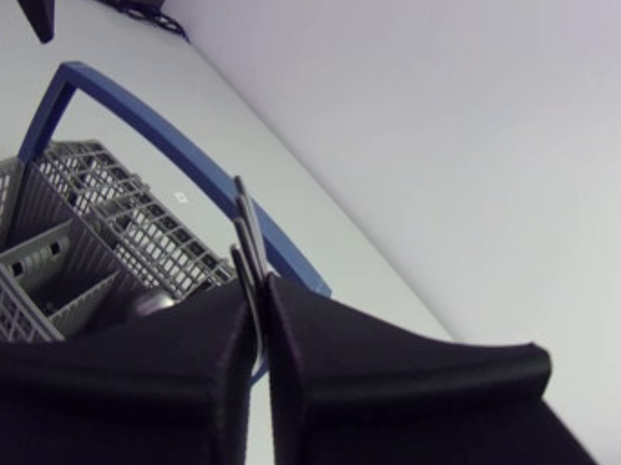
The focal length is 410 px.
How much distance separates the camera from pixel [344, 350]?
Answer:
I'd say 5.9cm.
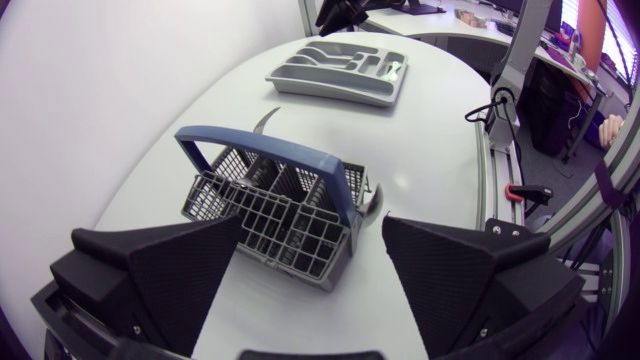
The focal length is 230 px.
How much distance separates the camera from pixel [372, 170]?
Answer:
I'd say 40.9cm.
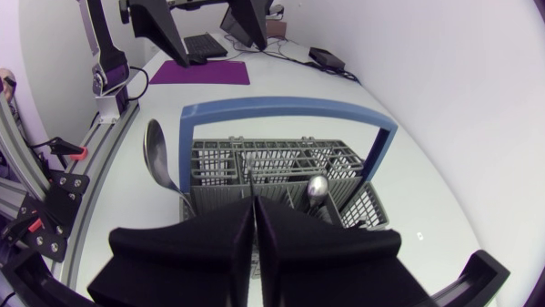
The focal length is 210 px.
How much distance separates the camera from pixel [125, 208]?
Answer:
I'd say 26.8cm.
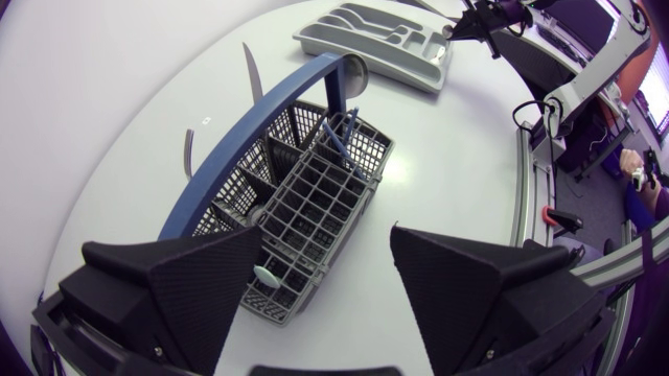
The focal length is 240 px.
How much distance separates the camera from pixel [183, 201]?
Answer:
I'd say 11.8cm.
